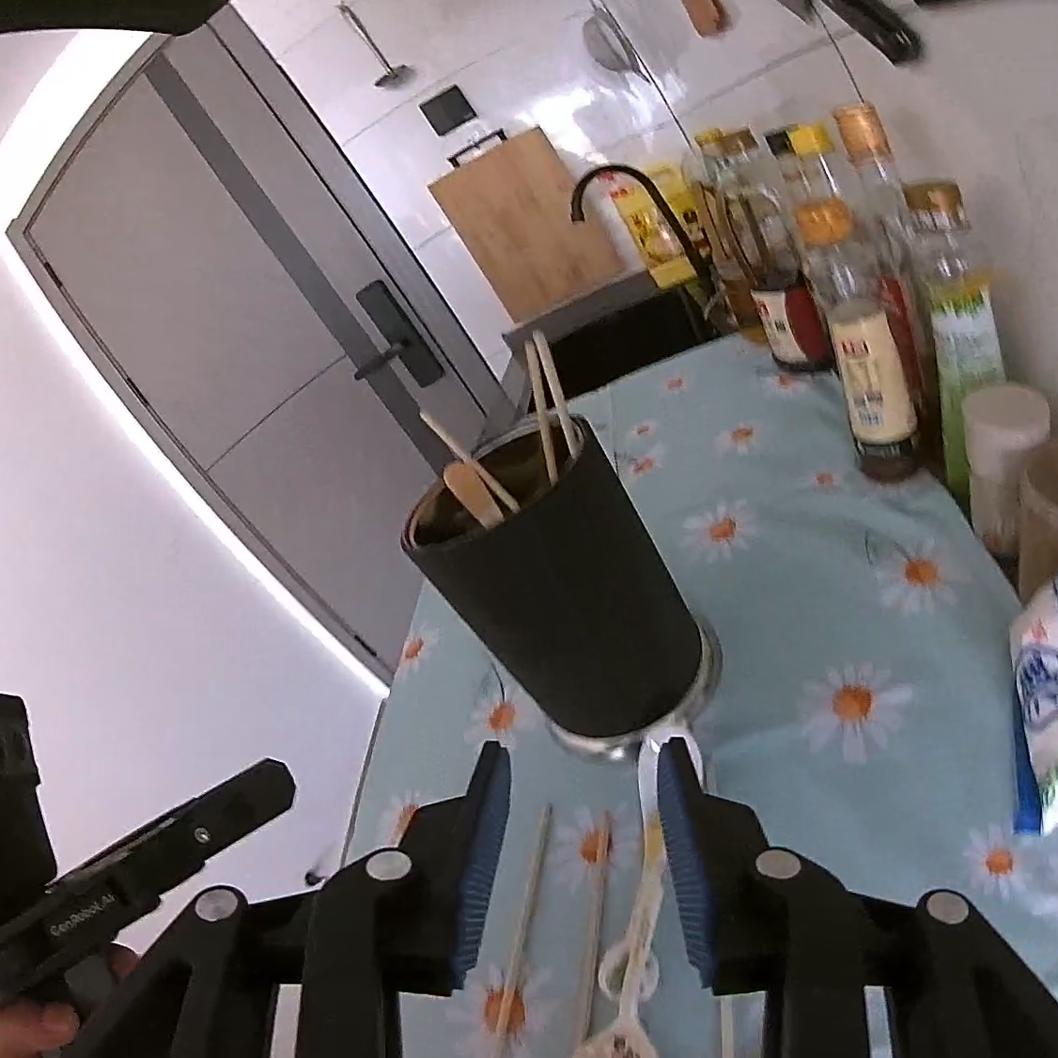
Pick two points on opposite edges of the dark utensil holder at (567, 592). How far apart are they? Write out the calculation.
True span ≈ 10.0 cm
Edge pixels: (482, 642), (649, 535)
Span in pixels = √((649 - 482)² + (642 - 535)²) = 198 px
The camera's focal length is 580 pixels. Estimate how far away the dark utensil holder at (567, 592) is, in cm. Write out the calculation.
Depth = focal length × true span / span in pixels = 580 × 10.0 / 198 = 29.3 cm
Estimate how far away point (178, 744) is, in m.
1.207
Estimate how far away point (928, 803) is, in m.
0.220
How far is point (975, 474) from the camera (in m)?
0.255
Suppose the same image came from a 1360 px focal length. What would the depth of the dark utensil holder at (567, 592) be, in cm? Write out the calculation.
Depth = focal length × true span / span in pixels = 1360 × 10.0 / 198 = 68.7 cm
